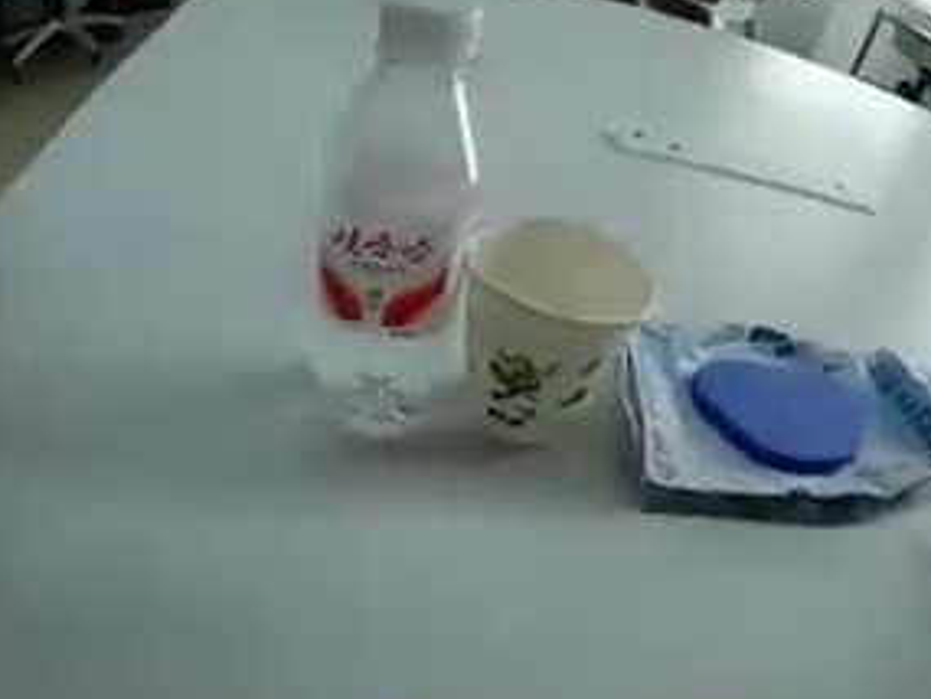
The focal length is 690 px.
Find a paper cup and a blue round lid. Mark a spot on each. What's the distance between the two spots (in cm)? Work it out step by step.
Paper cup: at (556, 325), depth ≈ 24.4 cm
Blue round lid: at (785, 413), depth ≈ 34.5 cm
Difference in the image plane ≈ 12.3 cm
Depth difference = 34.5 - 24.4 = 10.1 cm
Distance = sqrt(difference in the image plane^2 + depth difference^2) = sqrt(12.3^2 + 10.1^2) = 15.9 cm
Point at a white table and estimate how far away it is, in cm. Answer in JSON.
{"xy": [145, 524], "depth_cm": 22.5}
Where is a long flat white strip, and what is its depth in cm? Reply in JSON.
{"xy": [730, 164], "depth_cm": 57.9}
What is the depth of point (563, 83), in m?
0.620
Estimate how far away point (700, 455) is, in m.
0.314
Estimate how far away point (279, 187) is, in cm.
38.6
